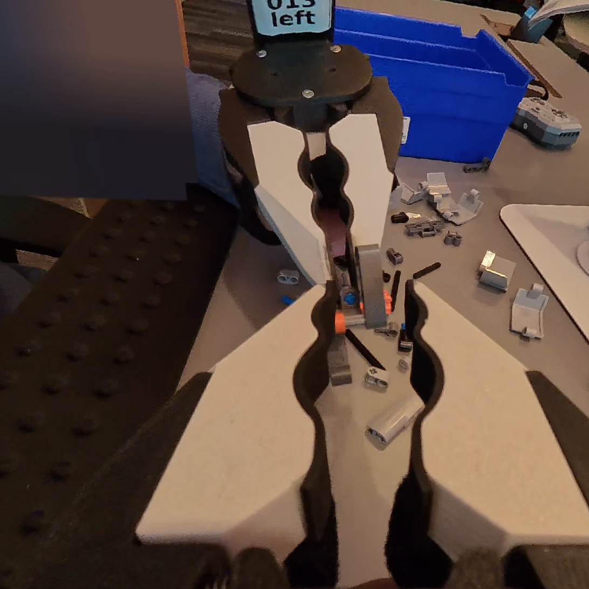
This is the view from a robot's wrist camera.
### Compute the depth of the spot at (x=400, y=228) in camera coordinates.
Roughly 39.7 cm.

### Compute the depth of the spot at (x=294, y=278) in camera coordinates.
Roughly 33.1 cm.

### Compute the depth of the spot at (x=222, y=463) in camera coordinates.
Roughly 7.5 cm.

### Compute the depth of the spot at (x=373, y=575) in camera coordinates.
Roughly 18.3 cm.

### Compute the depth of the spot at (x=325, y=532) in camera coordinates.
Roughly 19.6 cm.

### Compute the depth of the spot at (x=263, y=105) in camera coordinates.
Roughly 23.0 cm.

